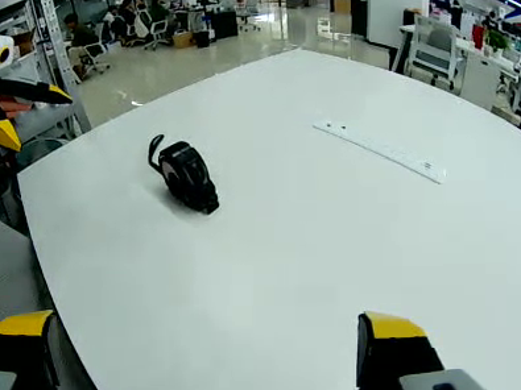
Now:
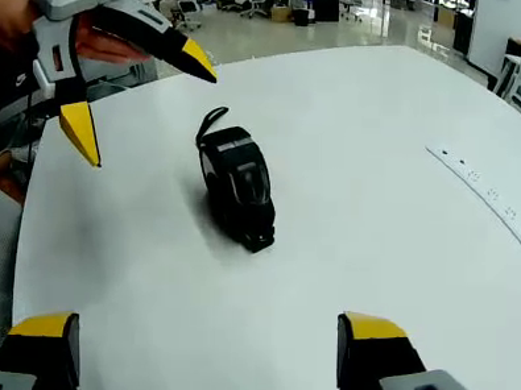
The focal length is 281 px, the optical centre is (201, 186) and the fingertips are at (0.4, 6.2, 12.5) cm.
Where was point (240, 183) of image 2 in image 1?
[191, 172]
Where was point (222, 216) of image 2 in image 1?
[184, 197]
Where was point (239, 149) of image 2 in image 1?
[185, 153]
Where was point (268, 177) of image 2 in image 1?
[205, 166]
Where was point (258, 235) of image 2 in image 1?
[208, 202]
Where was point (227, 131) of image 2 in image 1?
[175, 145]
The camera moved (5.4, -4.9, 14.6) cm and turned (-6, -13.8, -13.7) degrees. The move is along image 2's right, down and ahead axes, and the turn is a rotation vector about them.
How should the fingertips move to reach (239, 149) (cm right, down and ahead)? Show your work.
Match in image 1: (185, 153)
Lens distortion: small
With the camera's turn undone = (185, 153) rotated by (6, 13.8, 13.7) degrees = (265, 127)
Shift in x = 265 - 239 = 26 px
Pixels from centre = 265 - 201 = 64 px
Depth = (focal length × move right - pixels from centre × move ahead) / shift = (281 × 5.4 - 64 × 14.6) / 26 = (1517.4 - 934.4) / 26 = 583 / 26 = 22.4 cm
Right of the camera = (x - centre x) × depth / focal length = (239 - 201) × 22.4 / 281 = 3.0 cm
Down from the camera = (y - centre y) × depth / focal length = (149 - 186) × 22.4 / 281 = -2.9 cm
Offset = (right, down, depth) - fingertips = (3.0, -2.9, 22.4) - (0.4, 6.2, 12.5) = (2.6, -9.1, 9.9) cm
Between the fingers? no
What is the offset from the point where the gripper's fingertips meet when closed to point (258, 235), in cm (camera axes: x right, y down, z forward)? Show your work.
Match in image 1: (208, 202)
Lens distortion: small
With the camera's turn undone = (208, 202) rotated by (6, 13.8, 13.7) degrees = (276, 182)
Shift in y = 182 - 235 = -53 px
Pixels from centre = 182 - 186 = -4 px
Depth = (focal length × move down - pixels from centre × move ahead) / shift = (281 × (-4.9) - (-4) × 14.6) / (-53) = (-1376.9 - (-58.4)) / (-53) = -1318.5 / (-53) = 24.9 cm
Right of the camera ≈ 5.2 cm
Down from the camera ≈ 4.5 cm
Offset = (right, down, depth) - fingertips = (5.2, 4.5, 24.9) - (0.4, 6.2, 12.5) = (4.8, -1.7, 12.4) cm
Between the fingers? no
